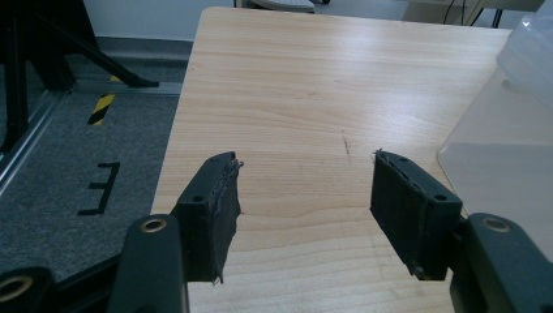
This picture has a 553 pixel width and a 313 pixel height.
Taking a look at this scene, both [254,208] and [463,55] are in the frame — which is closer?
[254,208]

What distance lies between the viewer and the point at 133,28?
1307 millimetres

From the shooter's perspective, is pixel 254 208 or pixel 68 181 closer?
pixel 254 208

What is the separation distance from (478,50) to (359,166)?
1.092 ft

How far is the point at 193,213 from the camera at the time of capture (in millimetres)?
69

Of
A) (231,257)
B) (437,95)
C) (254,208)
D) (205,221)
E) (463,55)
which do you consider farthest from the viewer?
(463,55)

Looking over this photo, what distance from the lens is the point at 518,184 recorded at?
0.578 feet

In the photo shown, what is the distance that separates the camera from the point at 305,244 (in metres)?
0.18

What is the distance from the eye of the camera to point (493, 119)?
19.0 centimetres

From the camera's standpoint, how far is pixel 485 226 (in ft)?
0.21

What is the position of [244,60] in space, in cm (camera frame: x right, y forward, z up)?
(-3.7, 32.4, 10.9)

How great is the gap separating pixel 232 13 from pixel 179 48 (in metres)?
1.12

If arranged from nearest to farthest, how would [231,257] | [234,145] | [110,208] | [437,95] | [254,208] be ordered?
1. [231,257]
2. [254,208]
3. [234,145]
4. [437,95]
5. [110,208]

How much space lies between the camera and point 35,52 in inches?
40.24

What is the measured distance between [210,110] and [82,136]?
3.242 feet

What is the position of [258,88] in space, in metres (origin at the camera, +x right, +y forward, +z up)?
(-0.019, 0.292, 0.070)

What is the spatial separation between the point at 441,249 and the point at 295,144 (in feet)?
0.58

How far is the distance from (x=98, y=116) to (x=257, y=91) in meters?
1.04

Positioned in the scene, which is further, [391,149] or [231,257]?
[391,149]

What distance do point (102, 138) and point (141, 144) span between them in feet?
0.47

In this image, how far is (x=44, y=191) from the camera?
0.86 m

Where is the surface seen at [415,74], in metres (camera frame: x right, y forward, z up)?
(0.168, 0.343, 0.098)

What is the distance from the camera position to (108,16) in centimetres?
126.1
